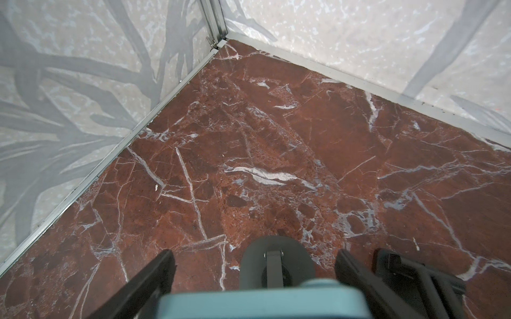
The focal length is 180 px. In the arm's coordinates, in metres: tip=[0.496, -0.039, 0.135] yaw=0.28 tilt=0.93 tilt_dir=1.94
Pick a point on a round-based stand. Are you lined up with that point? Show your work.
Round-based stand: pixel (299, 271)
Spot straight below the gripper: (265, 258)
Gap right in the picture ≈ 0.035 m
Gap up in the picture ≈ -0.012 m
Picture right, in the arm's axes = (cos(yaw), sin(yaw)) = (cos(0.28), sin(0.28)) = (0.961, 0.276)
Picture up, in the arm's axes = (-sin(yaw), cos(yaw)) = (-0.276, 0.961)
Move = gap right × picture right + gap up × picture up = 0.035 × (0.961, 0.276) + (-0.012) × (-0.276, 0.961) = (0.037, -0.002) m
Goal = tip + move = (0.496, -0.039) + (0.037, -0.002) = (0.533, -0.041) m
Distance to move = √(0.037² + (-0.002)²) = 0.037 m
Lined up (within 0.02 m)? 0.037 ≥ 0.02, so no
